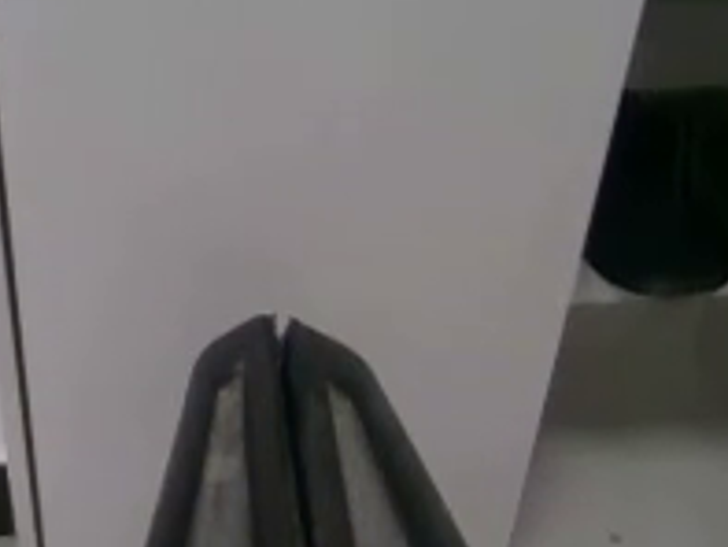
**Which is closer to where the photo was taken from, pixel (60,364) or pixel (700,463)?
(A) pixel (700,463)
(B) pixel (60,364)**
B

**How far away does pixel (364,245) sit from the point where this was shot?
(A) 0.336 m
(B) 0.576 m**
B

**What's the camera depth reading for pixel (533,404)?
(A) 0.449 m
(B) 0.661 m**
B

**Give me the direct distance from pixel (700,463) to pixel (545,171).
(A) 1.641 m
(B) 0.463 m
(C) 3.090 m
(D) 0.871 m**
B

